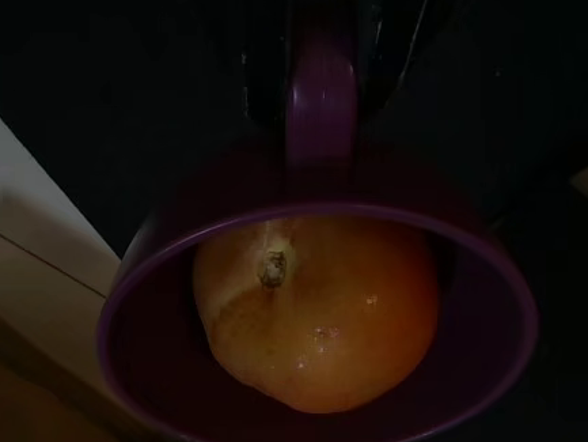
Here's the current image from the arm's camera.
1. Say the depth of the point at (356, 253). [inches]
4.6 in
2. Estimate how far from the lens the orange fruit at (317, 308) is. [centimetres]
11.4 cm
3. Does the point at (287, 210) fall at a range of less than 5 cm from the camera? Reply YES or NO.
NO
